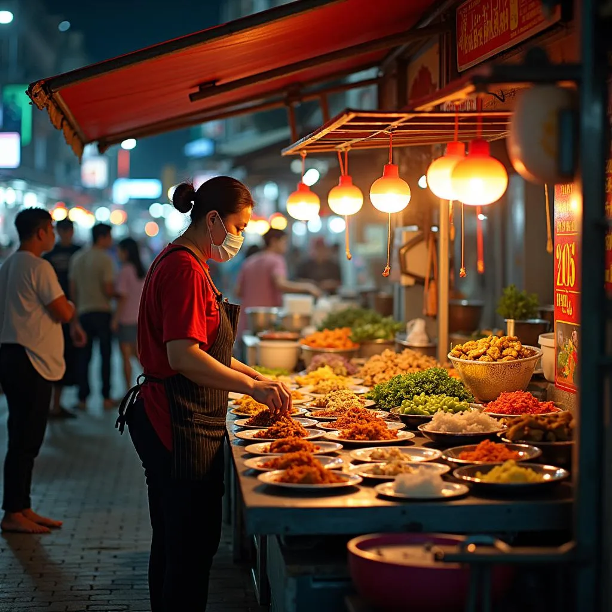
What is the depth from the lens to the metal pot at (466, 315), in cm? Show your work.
Edge pixels: (466, 299), (466, 334)
True size parallel to the image plane ≈ 29.7 cm
Apparent size = 334 - 299 = 35 px
Focal length ≈ 870 px
Distance = focal length * true size / apparent size = 870 * 29.7 / 35 = 738.3 cm
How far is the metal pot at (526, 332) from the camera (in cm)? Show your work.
Edge pixels: (505, 329), (547, 329)
True size parallel to the image plane ≈ 29.7 cm
Apparent size = 547 - 505 = 42 px
Distance = focal length * true size / apparent size = 870 * 29.7 / 42 = 615.2 cm
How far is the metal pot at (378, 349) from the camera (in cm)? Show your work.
Edge pixels: (359, 353), (393, 340)
True size parallel to the image plane ≈ 33.4 cm
Apparent size = sqrt((393 - 359)^2 + (353 - 340)^2) = 36 px
Distance = focal length * true size / apparent size = 870 * 33.4 / 36 = 807.2 cm
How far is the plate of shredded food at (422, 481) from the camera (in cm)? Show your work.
Edge pixels: (375, 488), (469, 488)
True size parallel to the image plane ≈ 37.8 cm
Apparent size = 469 - 375 = 94 px
Distance = focal length * true size / apparent size = 870 * 37.8 / 94 = 349.9 cm
